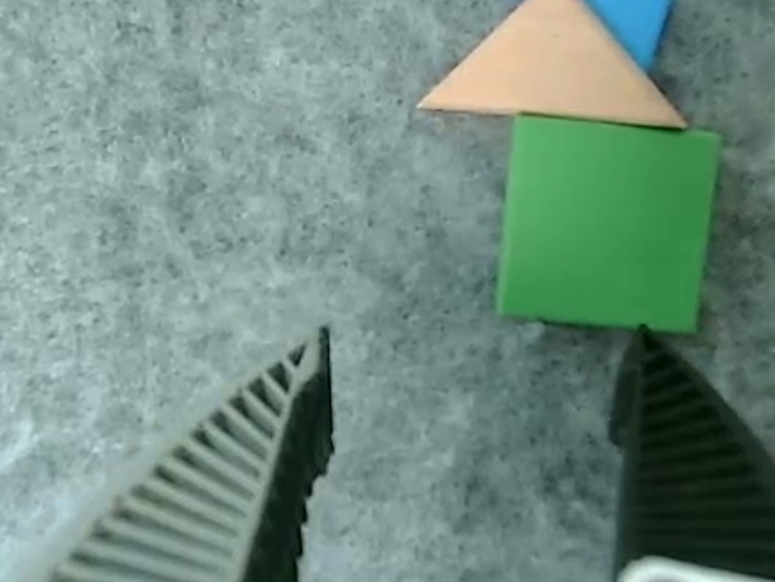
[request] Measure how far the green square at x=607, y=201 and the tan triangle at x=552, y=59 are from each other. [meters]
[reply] About 0.024 m.
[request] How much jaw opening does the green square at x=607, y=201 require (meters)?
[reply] About 0.032 m.
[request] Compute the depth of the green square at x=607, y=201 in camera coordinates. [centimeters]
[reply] About 12.6 cm.
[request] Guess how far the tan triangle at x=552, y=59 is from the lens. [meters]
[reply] About 0.126 m.
